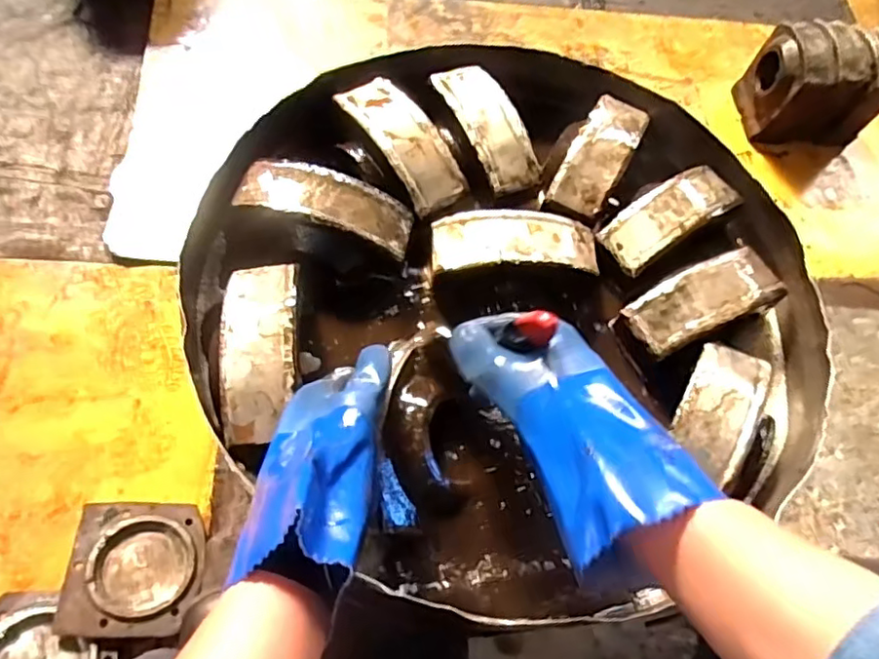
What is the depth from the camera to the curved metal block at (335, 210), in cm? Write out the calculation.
Opposite edges: (244, 175), (410, 230)
True span across the view ≈ 16.4 cm
Span in the image = √((410 - 244)² + (230 - 175)²) = 175 px
Focal length ≈ 620 px
Distance from the camera = focal length × true span / span in the image = 620 × 16.4 / 175 = 58.1 cm
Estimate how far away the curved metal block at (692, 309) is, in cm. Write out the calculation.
Opposite edges: (632, 335), (770, 269)
True span across the view ≈ 14.3 cm
Span in the image = √((770 - 632)² + (335 - 269)²) = 153 px
Distance from the camera = focal length × true span / span in the image = 620 × 14.3 / 153 = 57.9 cm
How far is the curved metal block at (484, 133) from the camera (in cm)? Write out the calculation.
Opposite edges: (456, 68), (526, 189)
True span across the view ≈ 14.5 cm
Span in the image = √((526 - 456)² + (189 - 68)²) = 140 px
Distance from the camera = focal length × true span / span in the image = 620 × 14.5 / 140 = 64.2 cm
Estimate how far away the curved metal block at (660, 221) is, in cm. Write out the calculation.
Opposite edges: (612, 256), (722, 179)
True span across the view ≈ 13.4 cm
Span in the image = √((722 - 612)² + (256 - 179)²) = 134 px
Distance from the camera = focal length × true span / span in the image = 620 × 13.4 / 134 = 62.0 cm
